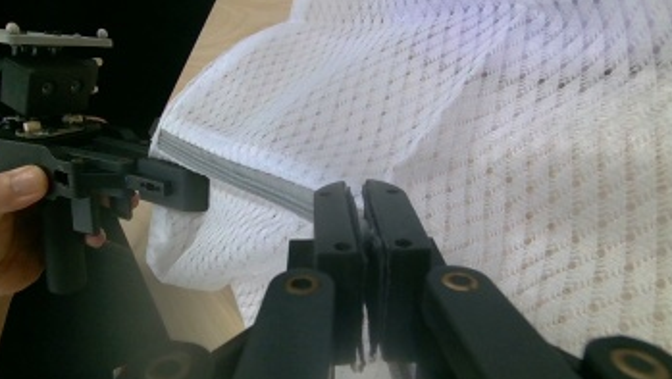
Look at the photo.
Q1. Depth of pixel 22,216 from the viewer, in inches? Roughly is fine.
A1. 10 inches

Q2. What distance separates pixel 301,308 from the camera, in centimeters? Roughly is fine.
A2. 6 centimeters

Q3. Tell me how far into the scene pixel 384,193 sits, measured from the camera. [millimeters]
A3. 99 millimeters

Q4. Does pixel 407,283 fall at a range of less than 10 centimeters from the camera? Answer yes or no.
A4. yes

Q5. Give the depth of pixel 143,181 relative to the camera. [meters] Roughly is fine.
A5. 0.22 meters

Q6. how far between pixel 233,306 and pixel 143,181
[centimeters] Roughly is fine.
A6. 10 centimeters

